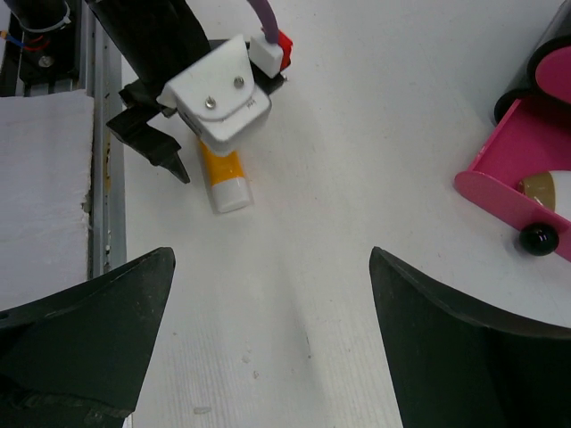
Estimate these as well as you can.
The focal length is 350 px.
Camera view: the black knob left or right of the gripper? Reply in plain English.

Right for the black knob.

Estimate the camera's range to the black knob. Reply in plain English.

Approximately 30.6 centimeters.

